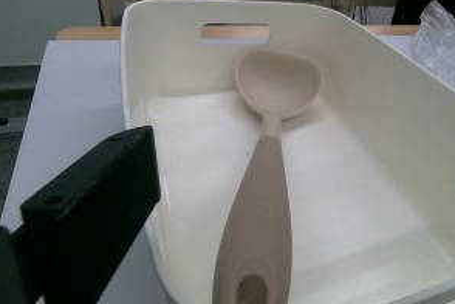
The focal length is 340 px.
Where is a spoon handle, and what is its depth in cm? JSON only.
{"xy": [254, 259], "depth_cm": 9.9}
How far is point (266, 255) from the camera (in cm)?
10.2
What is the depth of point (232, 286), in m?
0.092
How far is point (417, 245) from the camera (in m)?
0.229
